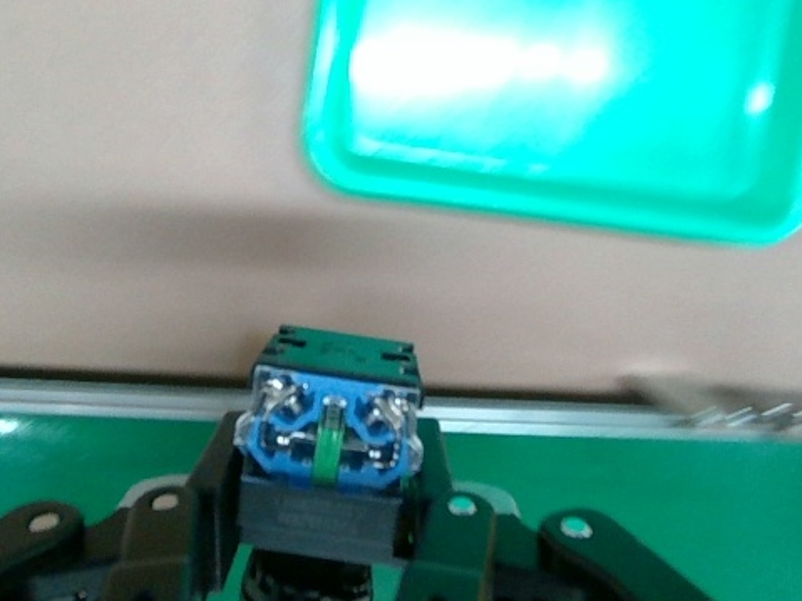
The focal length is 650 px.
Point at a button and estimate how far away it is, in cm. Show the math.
Pixel: (330, 442)
Endpoints: (251, 403), (416, 416)
Size in pixels = sqrt((416 - 251)**2 + (416 - 403)**2) = 166 px
True size ~ 3.3 cm
Depth = focal length * true size / size in pixels = 650 * 3.3 / 166 = 12.9 cm
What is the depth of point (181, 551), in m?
0.10
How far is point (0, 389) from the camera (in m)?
0.27
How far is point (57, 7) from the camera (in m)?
0.31
